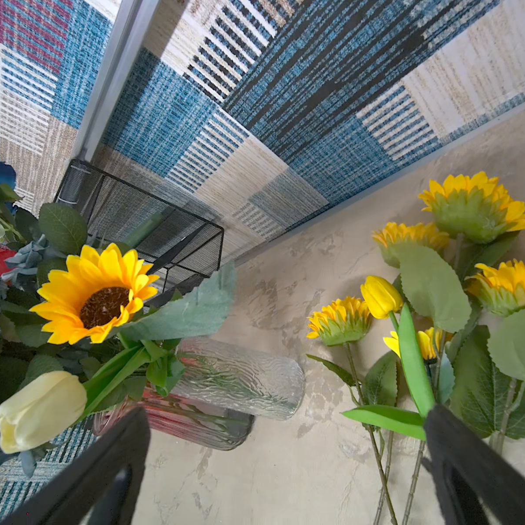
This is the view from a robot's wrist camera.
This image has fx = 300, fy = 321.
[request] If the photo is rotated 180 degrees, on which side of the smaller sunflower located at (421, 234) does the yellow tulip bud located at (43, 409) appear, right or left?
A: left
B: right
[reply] B
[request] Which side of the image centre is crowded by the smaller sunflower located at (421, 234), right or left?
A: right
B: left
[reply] A
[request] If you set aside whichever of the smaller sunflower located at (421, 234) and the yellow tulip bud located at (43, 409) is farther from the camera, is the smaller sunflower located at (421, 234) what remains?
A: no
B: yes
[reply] A
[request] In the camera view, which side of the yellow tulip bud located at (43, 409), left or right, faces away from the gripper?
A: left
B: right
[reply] A
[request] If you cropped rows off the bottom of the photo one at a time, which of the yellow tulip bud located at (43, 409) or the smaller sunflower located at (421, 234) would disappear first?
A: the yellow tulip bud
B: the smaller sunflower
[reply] A
